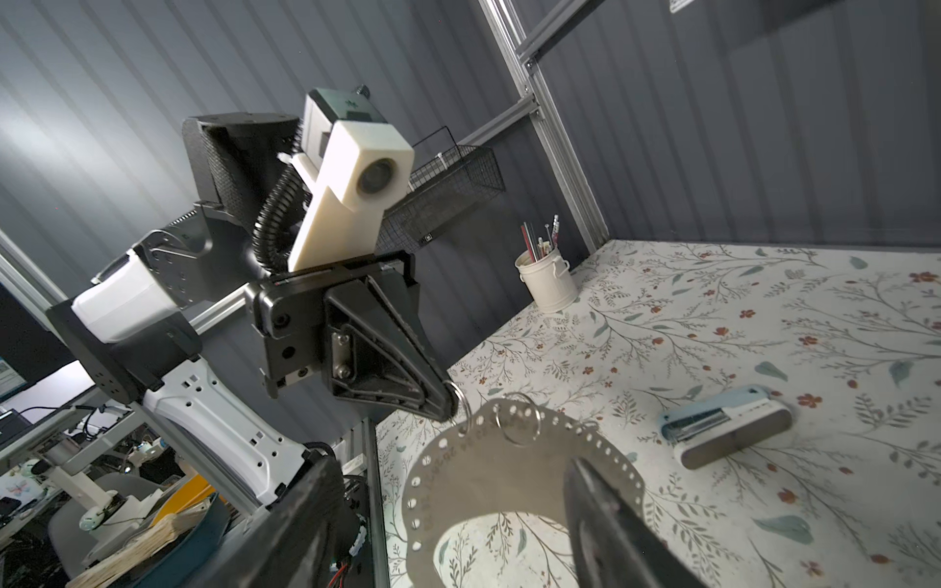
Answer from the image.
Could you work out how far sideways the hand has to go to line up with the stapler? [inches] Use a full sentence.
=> With respect to the gripper tips, the lateral displacement of the stapler is 10.0 inches right.
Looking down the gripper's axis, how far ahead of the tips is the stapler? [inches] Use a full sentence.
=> The forward distance from the fingertips along the gripper's axis to the stapler is 6.3 inches.
